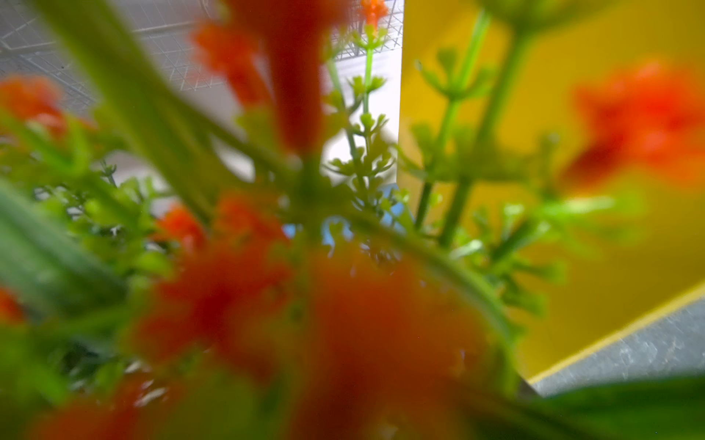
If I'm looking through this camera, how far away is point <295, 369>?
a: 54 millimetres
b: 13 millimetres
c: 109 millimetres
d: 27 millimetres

a

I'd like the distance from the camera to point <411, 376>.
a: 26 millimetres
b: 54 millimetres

b

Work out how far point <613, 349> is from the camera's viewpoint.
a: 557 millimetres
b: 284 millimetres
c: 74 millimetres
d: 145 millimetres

b

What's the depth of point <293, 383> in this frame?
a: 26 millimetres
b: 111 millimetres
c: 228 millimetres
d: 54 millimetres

d

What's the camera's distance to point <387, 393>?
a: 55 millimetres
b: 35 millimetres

a

